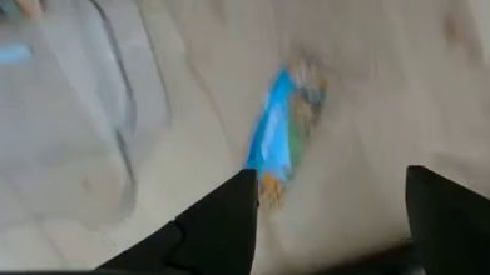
The gripper needs to line up with the bright blue granola bar; what side-to-side move does that take, in inches?
Answer:
0.7 inches to the left
How far in front of the end effector tip, along its axis, is the bright blue granola bar?
[A] 4.9 inches [B] 11.5 inches [C] 3.2 inches [D] 7.5 inches
Answer:
[D] 7.5 inches
